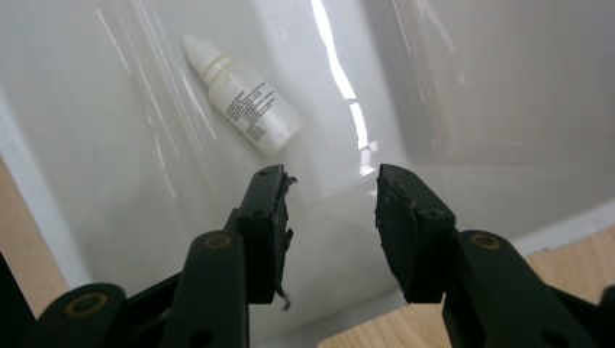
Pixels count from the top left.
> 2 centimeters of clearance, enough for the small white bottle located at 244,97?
no
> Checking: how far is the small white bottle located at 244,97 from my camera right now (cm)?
19.6 centimeters
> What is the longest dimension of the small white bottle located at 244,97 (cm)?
9.0 centimeters
